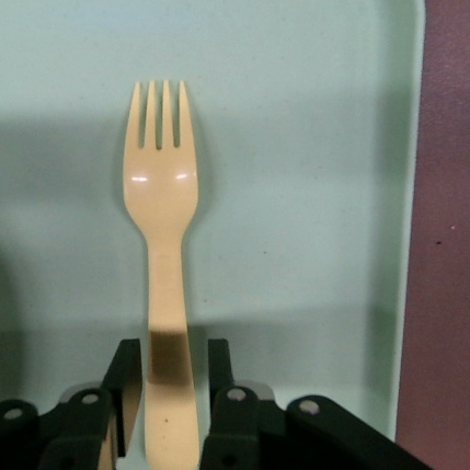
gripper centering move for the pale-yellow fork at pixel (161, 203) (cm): 0 left, then 6 up
